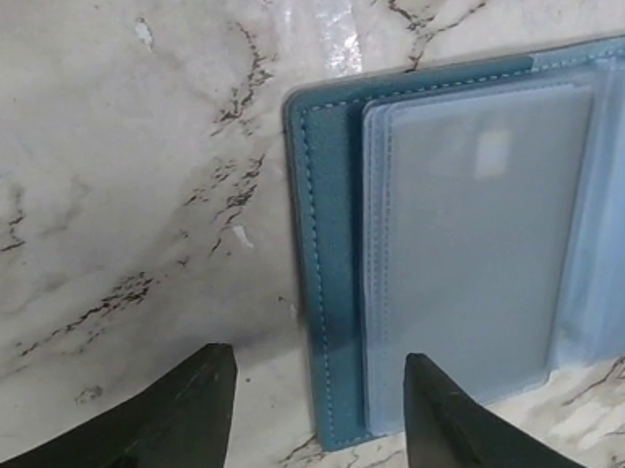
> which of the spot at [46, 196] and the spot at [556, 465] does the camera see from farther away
The spot at [46, 196].
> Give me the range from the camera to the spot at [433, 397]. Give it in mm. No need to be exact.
Around 107 mm.
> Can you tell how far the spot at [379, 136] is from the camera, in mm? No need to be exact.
Around 137 mm.
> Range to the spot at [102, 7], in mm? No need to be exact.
Around 114 mm.
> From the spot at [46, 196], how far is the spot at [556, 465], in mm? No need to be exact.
Around 101 mm.
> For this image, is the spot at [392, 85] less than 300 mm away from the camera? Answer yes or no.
Yes.
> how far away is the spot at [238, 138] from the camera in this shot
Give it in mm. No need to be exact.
Around 133 mm.
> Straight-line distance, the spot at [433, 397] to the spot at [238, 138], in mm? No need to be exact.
Around 65 mm.
